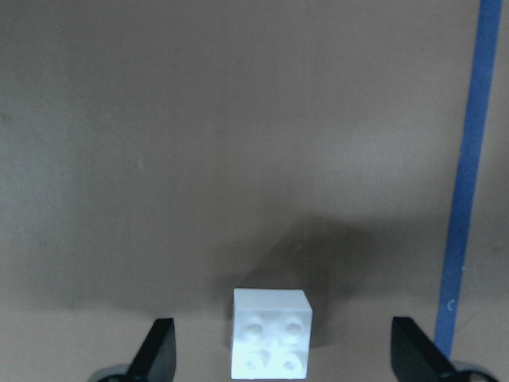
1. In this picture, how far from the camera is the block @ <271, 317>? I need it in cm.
14.7 centimeters.
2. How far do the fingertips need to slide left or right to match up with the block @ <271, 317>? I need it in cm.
Left by 0.6 centimeters.
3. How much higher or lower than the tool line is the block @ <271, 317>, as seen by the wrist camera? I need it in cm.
Up by 0.9 centimeters.
